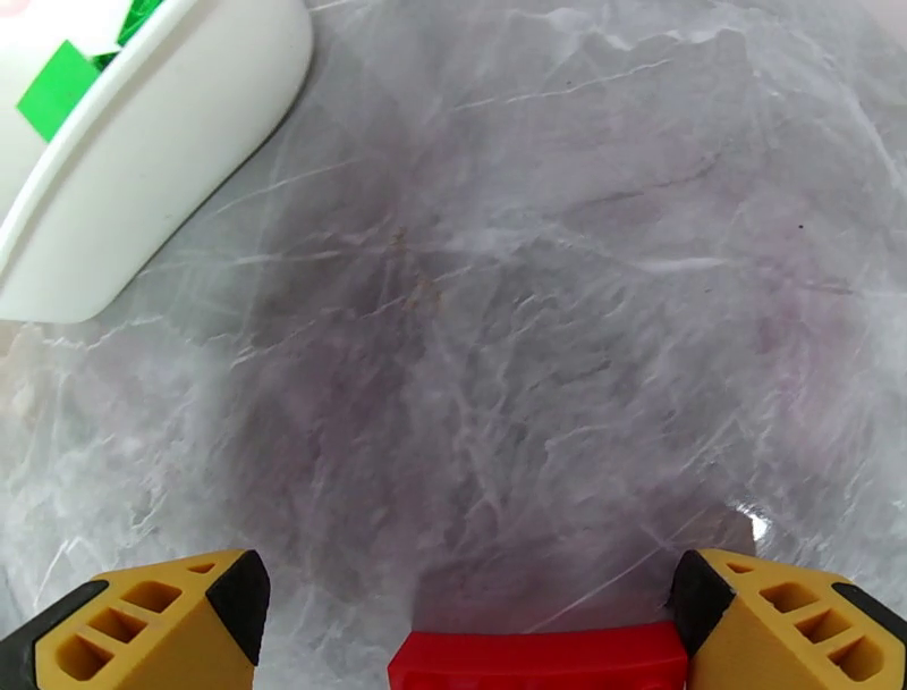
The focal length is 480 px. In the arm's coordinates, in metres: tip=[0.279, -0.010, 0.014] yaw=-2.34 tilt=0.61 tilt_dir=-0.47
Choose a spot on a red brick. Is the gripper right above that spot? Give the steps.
Red brick: pixel (539, 662)
Going straight down, the gripper lands at: (484, 568)
Offset right in the picture ≈ 0.014 m
Offset up in the picture ≈ -0.016 m
Picture right, in the arm's axes = (cos(yaw), sin(yaw)) = (cos(-2.34), sin(-2.34)) = (-0.696, -0.718)
Picture up, in the arm's axes = (-sin(yaw), cos(yaw)) = (0.718, -0.696)
Move = offset right × picture right + offset up × picture up = 0.014 × (-0.696, -0.718) + (-0.016) × (0.718, -0.696) = (-0.021, 0.001) m
Goal = tip + move = (0.279, -0.010) + (-0.021, 0.001) = (0.258, -0.009) m
Distance to move = √((-0.021)² + 0.001²) = 0.021 m
Lined up (within 0.02 m)? 0.021 ≥ 0.02, so no
